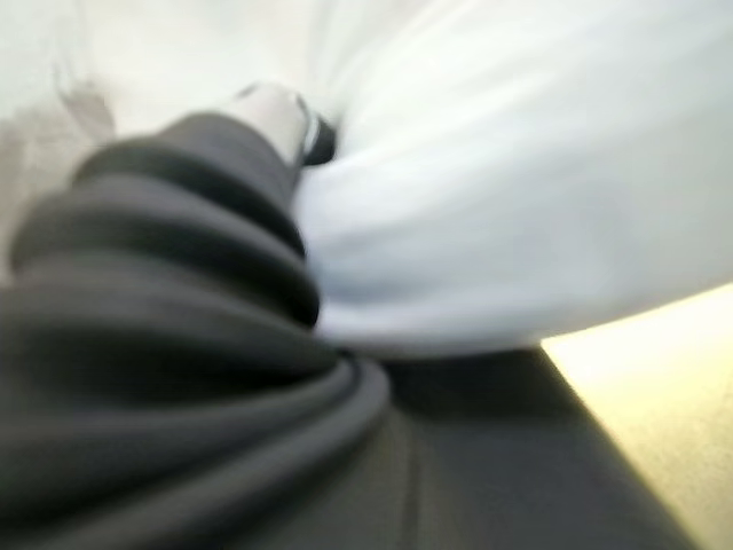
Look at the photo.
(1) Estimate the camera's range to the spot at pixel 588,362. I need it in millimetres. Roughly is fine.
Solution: About 456mm.
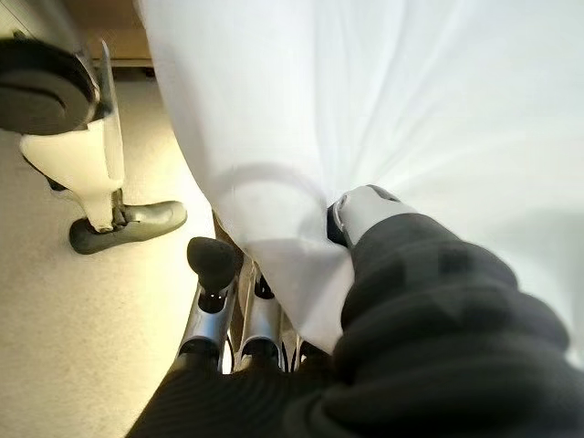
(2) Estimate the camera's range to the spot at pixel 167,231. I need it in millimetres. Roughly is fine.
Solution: About 512mm.
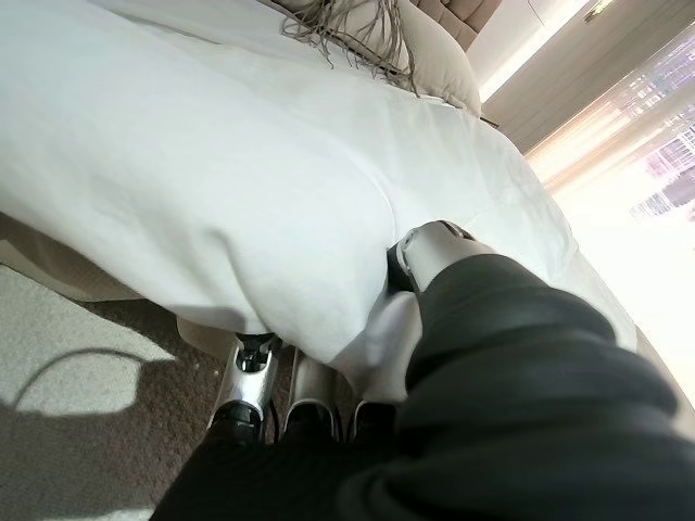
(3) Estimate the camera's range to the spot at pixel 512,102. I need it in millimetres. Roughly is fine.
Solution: About 2685mm.
